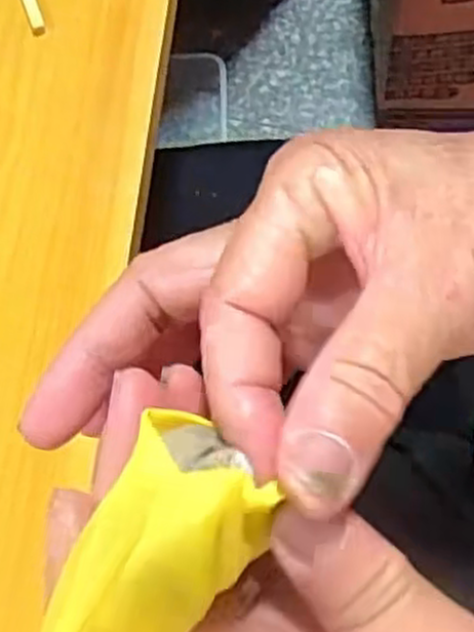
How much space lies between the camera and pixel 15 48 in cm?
34.5

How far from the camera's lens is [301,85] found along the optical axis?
89.6 centimetres

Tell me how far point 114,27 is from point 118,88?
2.9cm

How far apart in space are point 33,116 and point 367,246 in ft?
0.664

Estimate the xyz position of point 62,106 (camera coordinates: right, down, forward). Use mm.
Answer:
(-74, -89, 341)

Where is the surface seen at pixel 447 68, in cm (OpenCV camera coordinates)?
(20.4, -24.0, 75.5)

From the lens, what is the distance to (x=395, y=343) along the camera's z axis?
0.172 metres

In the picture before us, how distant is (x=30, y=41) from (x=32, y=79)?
1.8 cm

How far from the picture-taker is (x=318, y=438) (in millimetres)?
168

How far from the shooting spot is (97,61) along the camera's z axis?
13.52 inches

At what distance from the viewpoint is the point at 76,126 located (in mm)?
339

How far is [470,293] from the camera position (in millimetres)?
174

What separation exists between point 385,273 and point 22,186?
0.653ft

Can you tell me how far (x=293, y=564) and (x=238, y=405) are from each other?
35mm

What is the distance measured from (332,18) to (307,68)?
7.3cm

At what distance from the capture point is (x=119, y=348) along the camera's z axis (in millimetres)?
215

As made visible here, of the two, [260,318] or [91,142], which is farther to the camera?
[91,142]

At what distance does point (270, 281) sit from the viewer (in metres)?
0.186

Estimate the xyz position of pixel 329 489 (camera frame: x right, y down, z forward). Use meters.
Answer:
(0.019, 0.034, 0.164)
